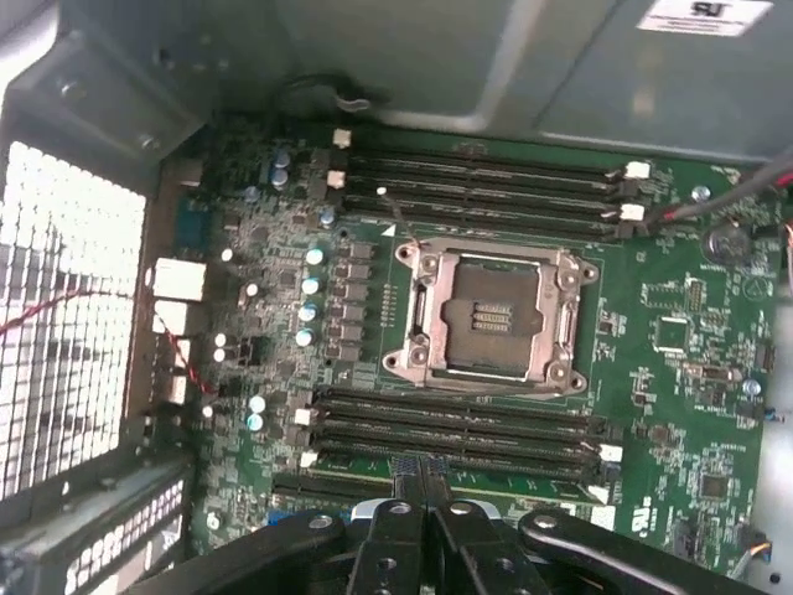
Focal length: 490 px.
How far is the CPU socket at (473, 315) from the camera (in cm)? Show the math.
True span ≈ 8.4 cm
Endpoints: (408, 309), (576, 326)
Span in the image = √((576 - 408)² + (326 - 309)²) = 169 px
Depth = focal length · true span / span in the image = 490 · 8.4 / 169 = 24.4 cm
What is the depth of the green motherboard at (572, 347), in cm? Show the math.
True span ≈ 28.8 cm
Endpoints: (208, 334), (772, 355)
Span in the image = √((772 - 208)² + (355 - 334)²) = 564 px
Depth = focal length · true span / span in the image = 490 · 28.8 / 564 = 25.0 cm
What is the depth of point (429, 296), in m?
0.25
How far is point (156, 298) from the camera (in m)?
0.23
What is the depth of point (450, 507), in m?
0.10
